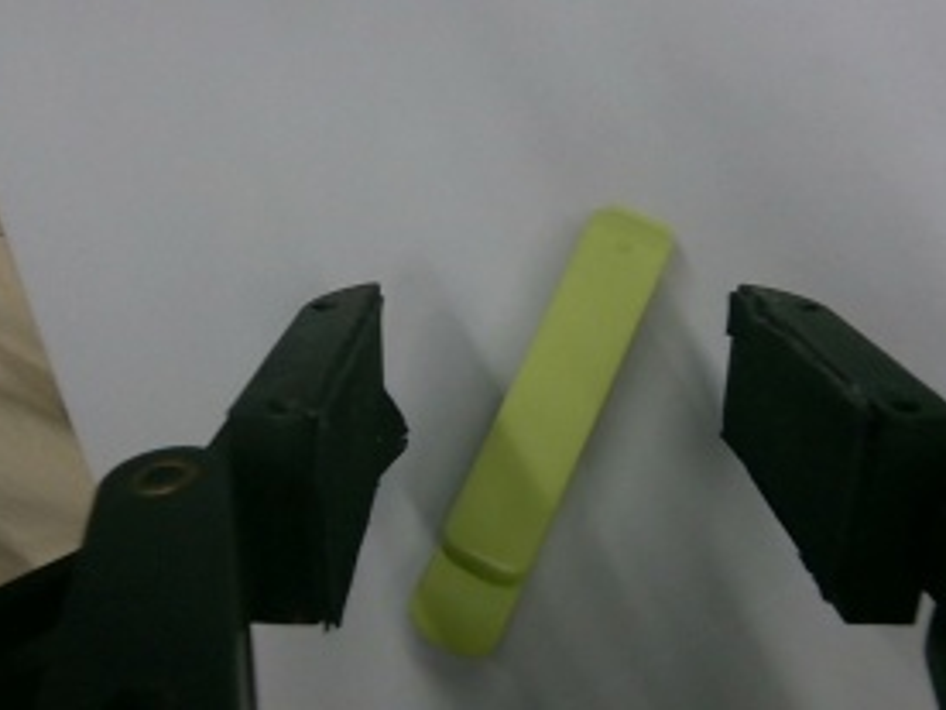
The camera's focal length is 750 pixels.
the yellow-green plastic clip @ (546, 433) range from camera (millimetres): 110
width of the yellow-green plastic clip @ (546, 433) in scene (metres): 0.013
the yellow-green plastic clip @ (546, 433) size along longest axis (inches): 2.8
